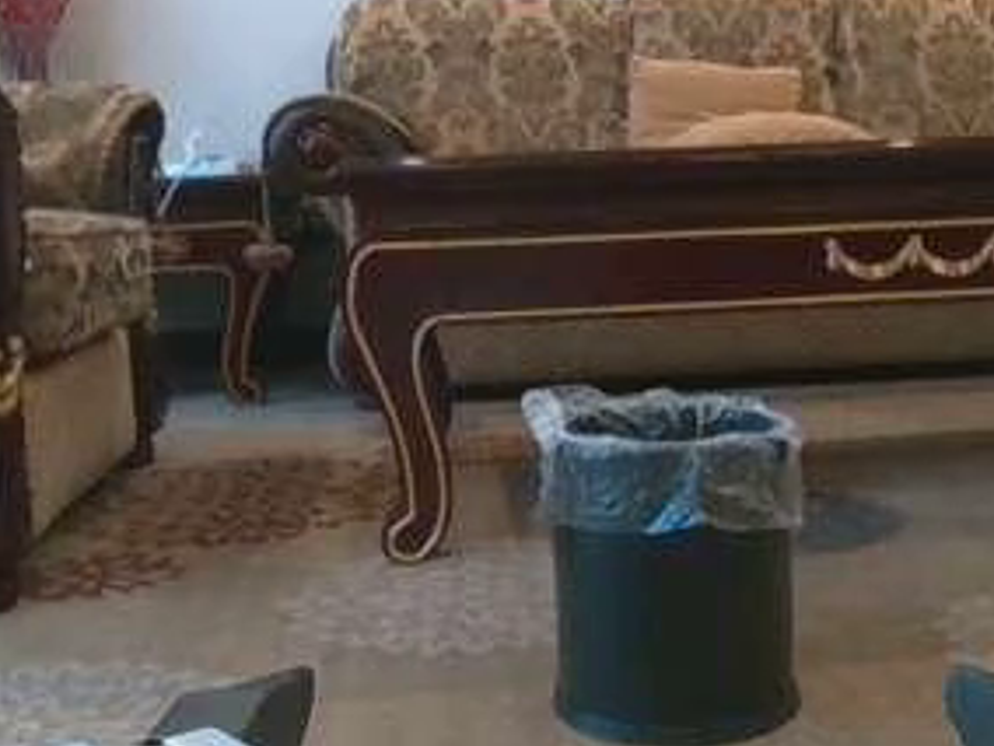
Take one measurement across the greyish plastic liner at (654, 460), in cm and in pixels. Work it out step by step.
Physical size ≈ 22.3 cm
Endpoints: (540, 460), (799, 460)
Size in pixels = 799 − 540 = 259 px
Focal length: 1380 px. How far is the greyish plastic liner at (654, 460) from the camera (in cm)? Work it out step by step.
Depth = focal length × physical size ÷ size in pixels = 1380 × 22.3 ÷ 259 = 118.8 cm
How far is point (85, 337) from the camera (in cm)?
189.9
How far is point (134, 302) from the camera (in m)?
2.150
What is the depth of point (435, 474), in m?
1.781
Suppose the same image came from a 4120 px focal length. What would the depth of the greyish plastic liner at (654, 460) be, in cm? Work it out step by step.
Depth = focal length × physical size ÷ size in pixels = 4120 × 22.3 ÷ 259 = 354.7 cm
